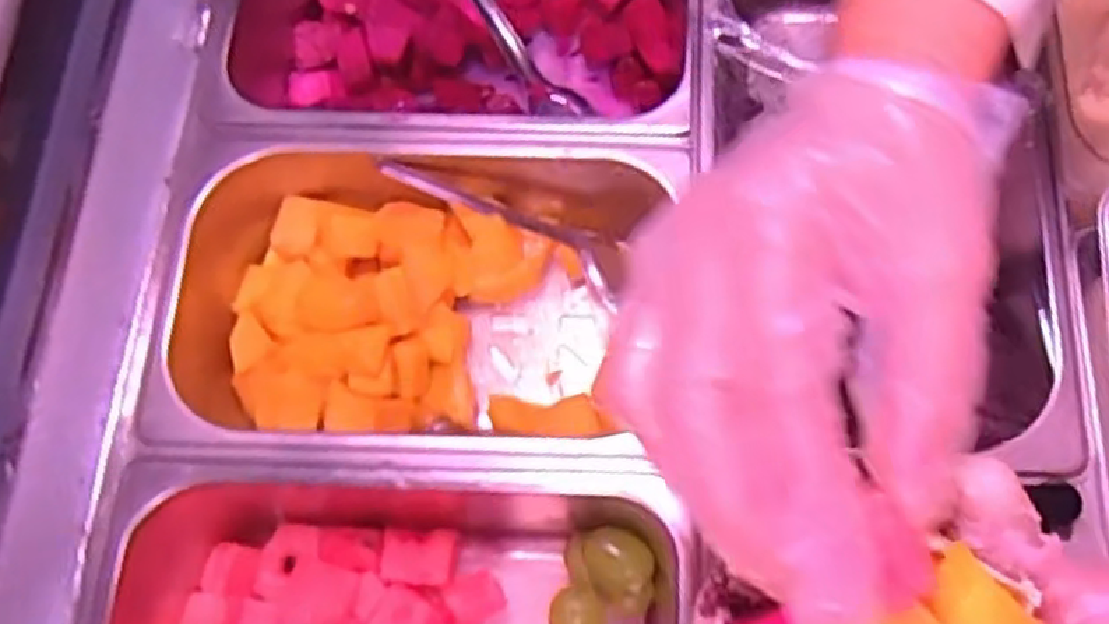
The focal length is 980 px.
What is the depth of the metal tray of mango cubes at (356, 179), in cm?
51.5
